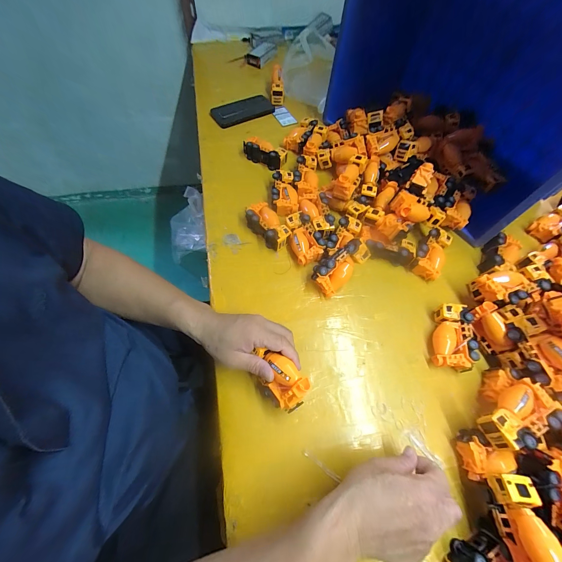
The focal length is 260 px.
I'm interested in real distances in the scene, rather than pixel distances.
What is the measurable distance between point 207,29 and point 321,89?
0.47 meters

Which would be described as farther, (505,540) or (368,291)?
(368,291)

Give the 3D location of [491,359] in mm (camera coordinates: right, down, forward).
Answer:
(345, 128, 419)

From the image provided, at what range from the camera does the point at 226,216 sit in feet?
1.82

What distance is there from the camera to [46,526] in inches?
7.23

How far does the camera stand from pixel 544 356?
355mm

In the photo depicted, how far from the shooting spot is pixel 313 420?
36.4 centimetres

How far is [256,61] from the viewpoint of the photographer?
781mm

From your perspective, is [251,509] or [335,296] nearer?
[251,509]

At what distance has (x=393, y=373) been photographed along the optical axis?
1.317 feet

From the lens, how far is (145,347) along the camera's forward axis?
34.8 cm

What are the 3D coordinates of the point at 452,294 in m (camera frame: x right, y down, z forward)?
(0.319, 0.024, 0.476)

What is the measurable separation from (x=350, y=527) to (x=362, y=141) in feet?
2.06

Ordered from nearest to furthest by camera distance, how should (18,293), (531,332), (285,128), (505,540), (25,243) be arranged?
(18,293) → (25,243) → (505,540) → (531,332) → (285,128)

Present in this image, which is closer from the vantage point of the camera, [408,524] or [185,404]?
[408,524]

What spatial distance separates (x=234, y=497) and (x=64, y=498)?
0.19 metres

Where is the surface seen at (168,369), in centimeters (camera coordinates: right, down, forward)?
(-16.2, 12.7, 36.8)

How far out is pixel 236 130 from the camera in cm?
68.3

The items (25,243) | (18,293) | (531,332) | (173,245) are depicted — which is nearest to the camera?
(18,293)

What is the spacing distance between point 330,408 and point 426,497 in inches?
5.71

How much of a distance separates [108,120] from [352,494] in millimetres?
1470

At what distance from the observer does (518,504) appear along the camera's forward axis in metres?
0.28
